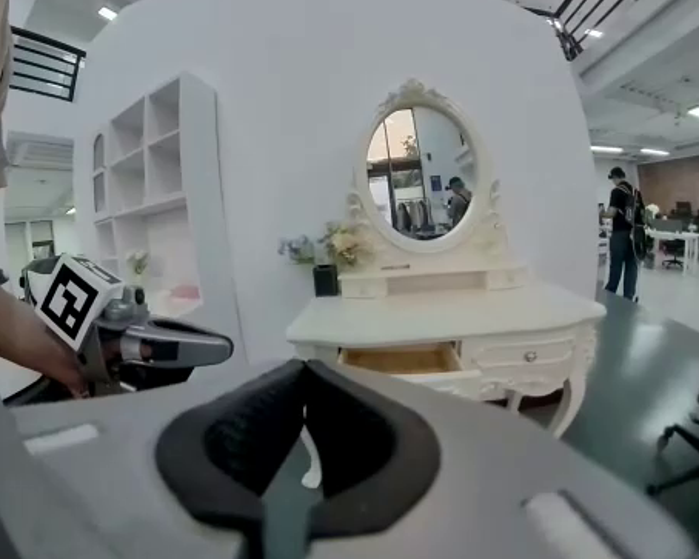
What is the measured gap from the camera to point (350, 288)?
92.9cm

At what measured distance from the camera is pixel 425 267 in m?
0.969

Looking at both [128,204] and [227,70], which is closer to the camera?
[227,70]

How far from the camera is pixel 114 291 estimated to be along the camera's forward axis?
0.505 ft

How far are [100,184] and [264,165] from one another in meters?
1.183

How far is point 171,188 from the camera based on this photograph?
3.197 ft

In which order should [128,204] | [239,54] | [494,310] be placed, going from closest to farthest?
1. [494,310]
2. [239,54]
3. [128,204]

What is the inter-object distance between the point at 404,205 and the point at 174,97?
1.315 metres

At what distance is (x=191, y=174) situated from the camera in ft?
2.786

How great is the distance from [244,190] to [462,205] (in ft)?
3.440

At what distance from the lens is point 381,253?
3.272 feet

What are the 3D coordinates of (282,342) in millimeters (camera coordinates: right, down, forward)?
(-357, 354, 1237)

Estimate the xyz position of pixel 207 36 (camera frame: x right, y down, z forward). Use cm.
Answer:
(-84.2, -153.6, 80.7)

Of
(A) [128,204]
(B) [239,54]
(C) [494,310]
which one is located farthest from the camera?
(A) [128,204]

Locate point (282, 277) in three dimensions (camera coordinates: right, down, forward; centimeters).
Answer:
(-33.4, -0.3, 113.5)

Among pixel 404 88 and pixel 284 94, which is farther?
pixel 284 94

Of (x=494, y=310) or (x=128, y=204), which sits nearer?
(x=494, y=310)

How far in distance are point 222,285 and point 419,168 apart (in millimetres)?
1114

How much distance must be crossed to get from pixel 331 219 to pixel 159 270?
1225 millimetres

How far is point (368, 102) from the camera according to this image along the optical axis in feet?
2.822

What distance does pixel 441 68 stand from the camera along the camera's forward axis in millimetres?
775

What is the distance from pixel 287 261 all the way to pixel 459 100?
42.69 inches

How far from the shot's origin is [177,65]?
876 mm
